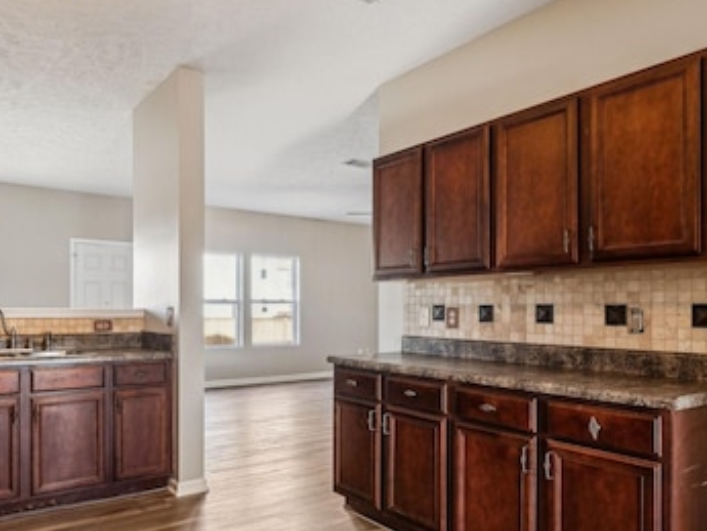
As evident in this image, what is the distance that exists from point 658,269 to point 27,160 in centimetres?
603

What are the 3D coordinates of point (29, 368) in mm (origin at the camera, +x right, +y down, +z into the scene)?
(-1899, 603, 3213)

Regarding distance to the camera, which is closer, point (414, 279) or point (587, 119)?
point (587, 119)

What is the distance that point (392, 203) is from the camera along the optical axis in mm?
3463

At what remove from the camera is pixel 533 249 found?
2.69 metres

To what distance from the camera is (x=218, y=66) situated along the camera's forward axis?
387 cm

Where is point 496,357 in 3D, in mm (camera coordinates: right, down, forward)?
(782, 519, 3196)

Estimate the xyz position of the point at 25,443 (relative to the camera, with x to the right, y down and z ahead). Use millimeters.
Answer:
(-1917, 1042, 3167)

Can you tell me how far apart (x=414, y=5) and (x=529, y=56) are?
661 millimetres

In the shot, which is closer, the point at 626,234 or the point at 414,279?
the point at 626,234

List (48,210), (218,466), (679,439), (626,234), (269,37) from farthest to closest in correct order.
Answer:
1. (48,210)
2. (218,466)
3. (269,37)
4. (626,234)
5. (679,439)

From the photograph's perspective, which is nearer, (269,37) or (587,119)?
(587,119)

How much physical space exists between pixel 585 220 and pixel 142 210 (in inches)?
126

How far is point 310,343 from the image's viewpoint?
9496 mm

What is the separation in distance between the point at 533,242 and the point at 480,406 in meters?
0.79

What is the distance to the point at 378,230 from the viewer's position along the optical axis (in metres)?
3.55

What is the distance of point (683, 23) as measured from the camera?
261cm

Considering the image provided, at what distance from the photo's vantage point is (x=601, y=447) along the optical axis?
2.08 meters

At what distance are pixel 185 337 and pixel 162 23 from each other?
1889 millimetres

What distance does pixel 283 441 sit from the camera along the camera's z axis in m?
5.04

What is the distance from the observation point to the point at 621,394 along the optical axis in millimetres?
2025

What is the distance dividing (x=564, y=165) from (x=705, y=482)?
4.46 ft

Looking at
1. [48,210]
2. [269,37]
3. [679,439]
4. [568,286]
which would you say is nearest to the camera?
[679,439]
